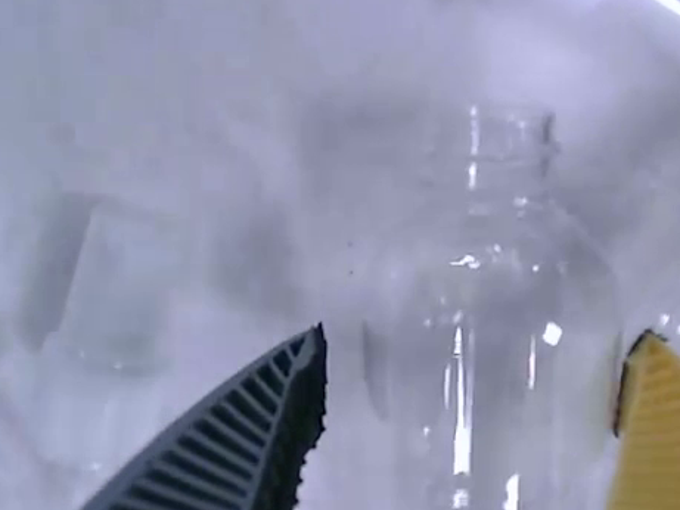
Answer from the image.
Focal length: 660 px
the surface at (x=161, y=142) to the surface at (x=25, y=366) straight line ... 0.054 meters
the surface at (x=244, y=497) depth (from camera) ... 0.089 meters
the surface at (x=580, y=8) observed depth ... 0.117 meters
estimated depth of the surface at (x=677, y=25) ... 0.119 meters
the surface at (x=161, y=142) depth value ... 0.123 meters
the surface at (x=677, y=25) to the surface at (x=580, y=8) straight line ... 0.019 meters
the surface at (x=25, y=366) z distance from camera ... 0.137 meters
the surface at (x=208, y=299) z-depth ... 0.134 meters
